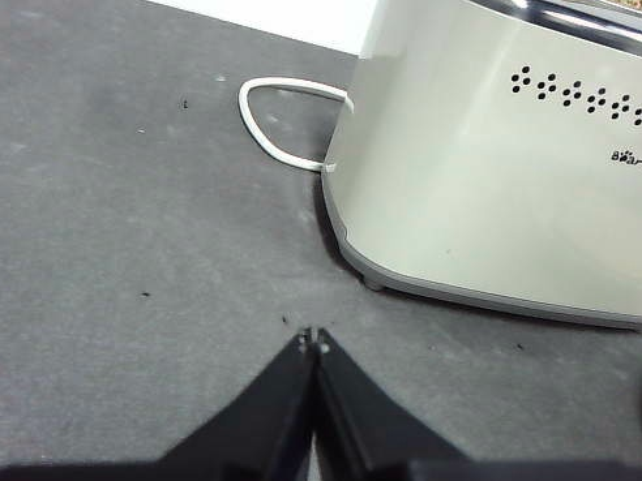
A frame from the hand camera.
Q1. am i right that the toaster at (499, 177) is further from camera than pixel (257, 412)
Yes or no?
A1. yes

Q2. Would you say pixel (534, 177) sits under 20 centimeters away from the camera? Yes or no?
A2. no

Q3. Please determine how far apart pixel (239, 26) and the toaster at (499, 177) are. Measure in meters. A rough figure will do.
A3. about 0.52 meters

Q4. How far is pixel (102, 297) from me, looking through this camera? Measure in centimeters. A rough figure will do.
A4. about 30 centimeters

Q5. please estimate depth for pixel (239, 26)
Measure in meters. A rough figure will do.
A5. about 0.73 meters

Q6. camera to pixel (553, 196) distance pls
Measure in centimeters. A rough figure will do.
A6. about 32 centimeters

